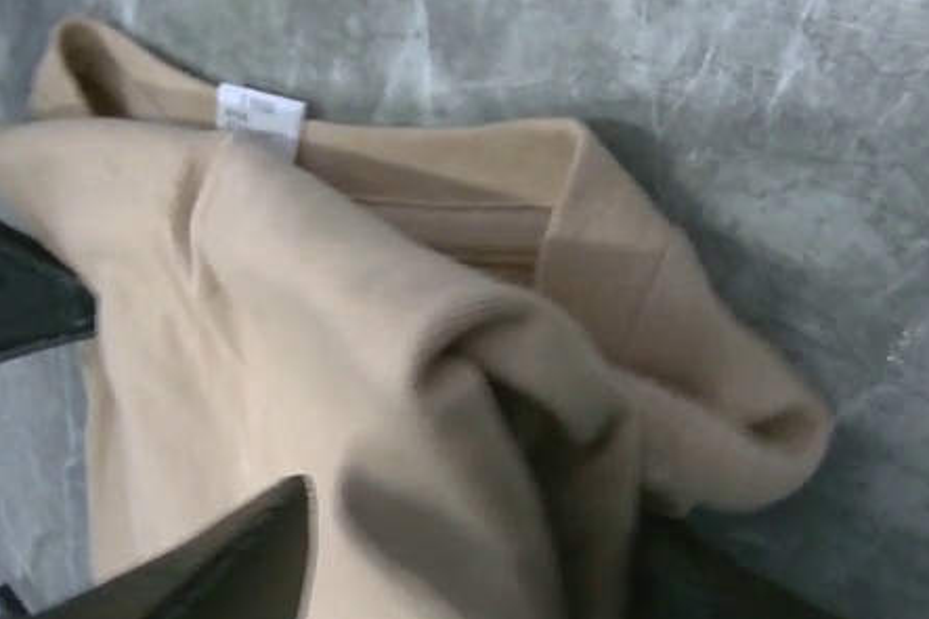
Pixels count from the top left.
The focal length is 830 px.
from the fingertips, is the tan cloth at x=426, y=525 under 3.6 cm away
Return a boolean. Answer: True
